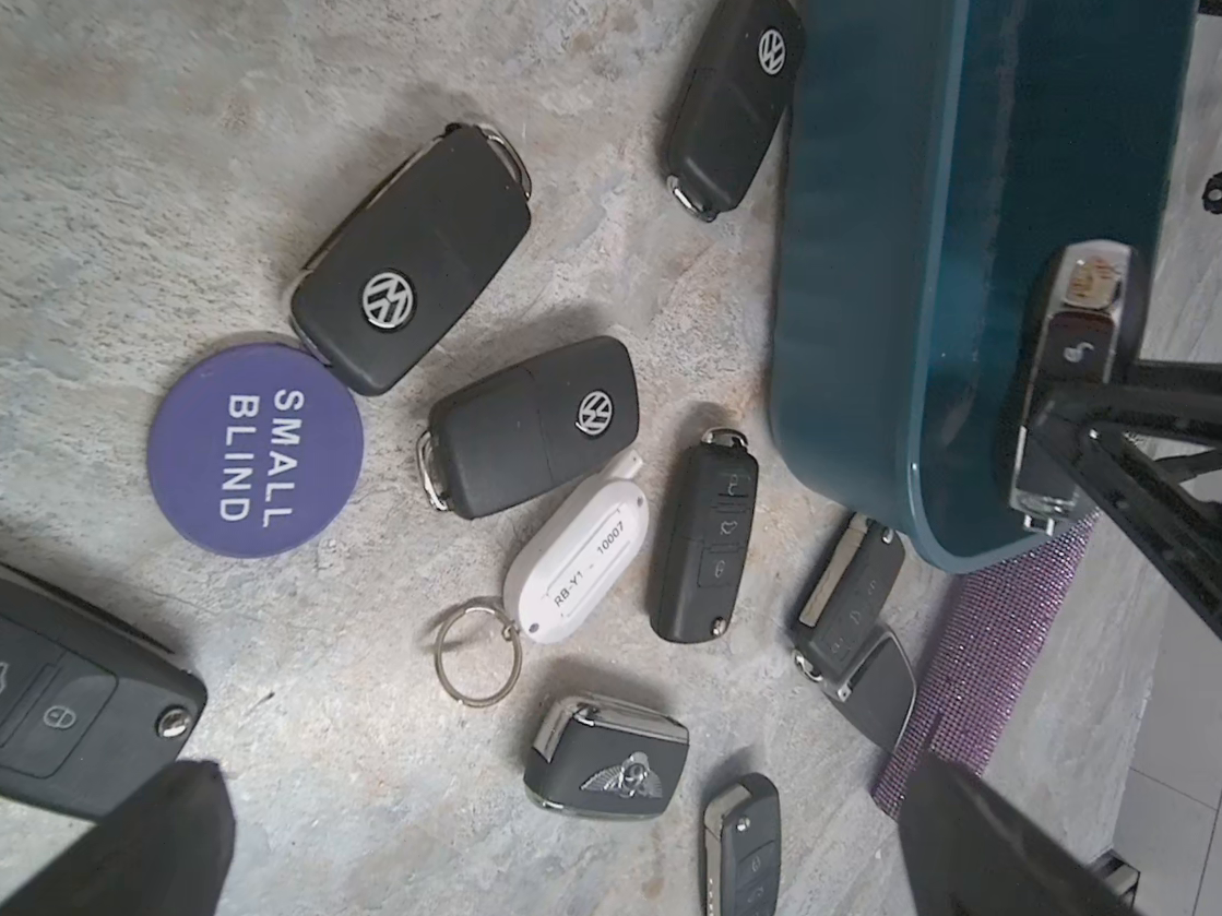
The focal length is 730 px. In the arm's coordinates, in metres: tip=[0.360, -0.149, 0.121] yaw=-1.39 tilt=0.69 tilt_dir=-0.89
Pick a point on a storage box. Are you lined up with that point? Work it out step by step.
Storage box: at (864, 159)
Spot straight below the gripper: (318, 533)
Error right in the image ≈ 0.156 m
Error up in the image ≈ 0.088 m
Image right, in the arm's axes = (cos(yaw), sin(yaw)) = (cos(-1.39), sin(-1.39)) = (0.180, -0.984)
Image up, in the arm's axes = (-sin(yaw), cos(yaw)) = (0.984, 0.180)
Move = error right · image right + error up · image up = 0.156 · (0.180, -0.984) + 0.088 · (0.984, 0.180) = (0.115, -0.138) m
Goal = tip + move = (0.360, -0.149) + (0.115, -0.138) = (0.475, -0.287) m
Length of the move = √(0.115² + (-0.138)²) = 0.180 m
Lined up (within 0.02 m)? 0.180 ≥ 0.02, so no
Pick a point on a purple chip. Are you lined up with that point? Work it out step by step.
Purple chip: at (253, 443)
Spot straight below the gripper: (318, 533)
Error right in the image ≈ -0.014 m
Error up in the image ≈ 0.023 m
Image right, in the arm's axes = (cos(yaw), sin(yaw)) = (cos(-1.39), sin(-1.39)) = (0.180, -0.984)
Image up, in the arm's axes = (-sin(yaw), cos(yaw)) = (0.984, 0.180)
Move = error right · image right + error up · image up = -0.014 · (0.180, -0.984) + 0.023 · (0.984, 0.180) = (0.020, 0.018) m
Goal = tip + move = (0.360, -0.149) + (0.020, 0.018) = (0.380, -0.131) m
Length of the move = √(0.020² + 0.018²) = 0.027 m
Lined up (within 0.02 m)? 0.027 ≥ 0.02, so no
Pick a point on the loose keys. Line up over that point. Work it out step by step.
Loose keys: at (408, 264)
Spot straight below the gripper: (318, 533)
Error right in the image ≈ 0.019 m
Error up in the image ≈ 0.061 m
Image right, in the arm's axes = (cos(yaw), sin(yaw)) = (cos(-1.39), sin(-1.39)) = (0.180, -0.984)
Image up, in the arm's axes = (-sin(yaw), cos(yaw)) = (0.984, 0.180)
Move = error right · image right + error up · image up = 0.019 · (0.180, -0.984) + 0.061 · (0.984, 0.180) = (0.063, -0.008) m
Goal = tip + move = (0.360, -0.149) + (0.063, -0.008) = (0.423, -0.157) m
Length of the move = √(0.063² + (-0.008)²) = 0.064 m
Lined up before the move (within 0.02 m)? 0.064 ≥ 0.02, so no
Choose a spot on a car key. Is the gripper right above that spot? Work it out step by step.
Car key: at (1072, 366)
Spot straight below the gripper: (318, 533)
Error right in the image ≈ 0.218 m
Error up in the image ≈ 0.027 m
Image right, in the arm's axes = (cos(yaw), sin(yaw)) = (cos(-1.39), sin(-1.39)) = (0.180, -0.984)
Image up, in the arm's axes = (-sin(yaw), cos(yaw)) = (0.984, 0.180)
Move = error right · image right + error up · image up = 0.218 · (0.180, -0.984) + 0.027 · (0.984, 0.180) = (0.066, -0.210) m
Goal = tip + move = (0.360, -0.149) + (0.066, -0.210) = (0.426, -0.359) m
Length of the move = √(0.066² + (-0.210)²) = 0.220 m
Lined up (within 0.02 m)? 0.220 ≥ 0.02, so no
